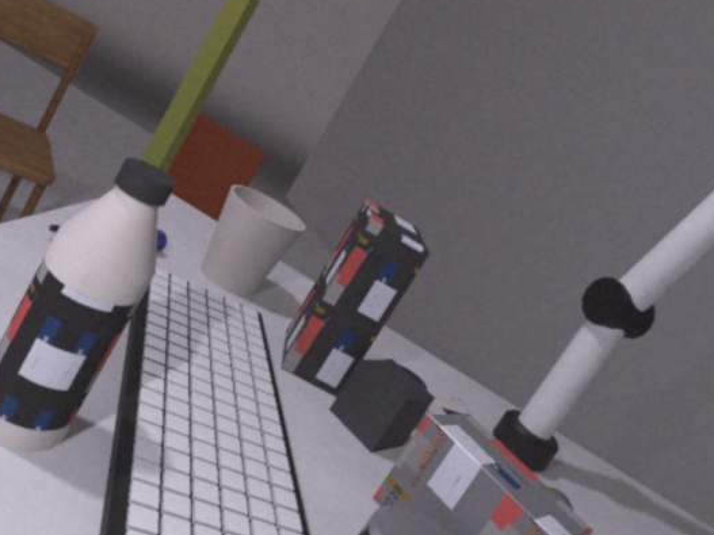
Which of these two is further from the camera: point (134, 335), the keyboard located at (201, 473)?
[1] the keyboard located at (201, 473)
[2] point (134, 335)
[2]

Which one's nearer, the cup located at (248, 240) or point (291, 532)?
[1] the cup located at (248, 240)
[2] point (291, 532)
[2]

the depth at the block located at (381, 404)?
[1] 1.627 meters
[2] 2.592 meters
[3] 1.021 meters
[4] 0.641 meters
[4]

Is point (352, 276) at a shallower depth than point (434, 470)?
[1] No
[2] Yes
[1]

